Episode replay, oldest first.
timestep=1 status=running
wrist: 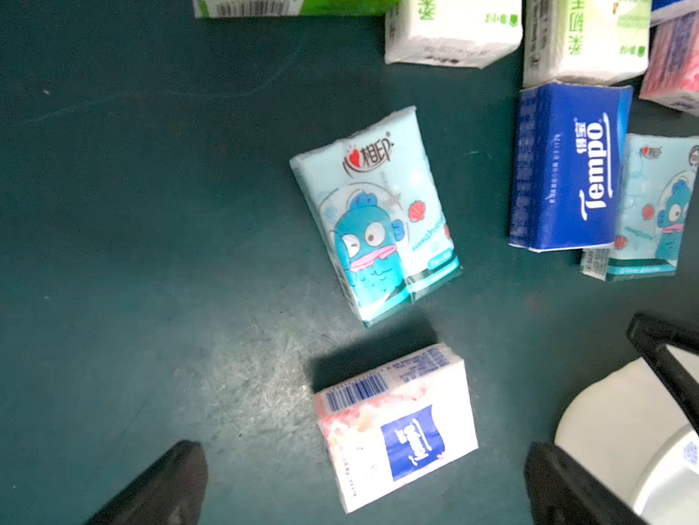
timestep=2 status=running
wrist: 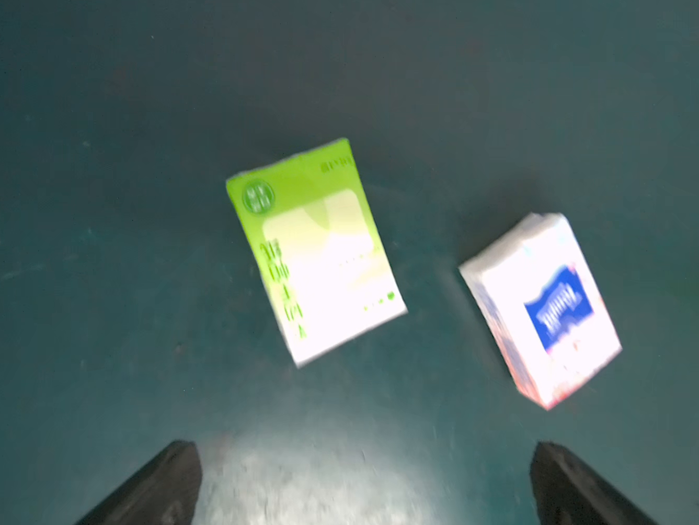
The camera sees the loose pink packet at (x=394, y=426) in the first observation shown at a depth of 16.1 cm.
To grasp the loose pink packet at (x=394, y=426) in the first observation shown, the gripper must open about 7.1 cm.
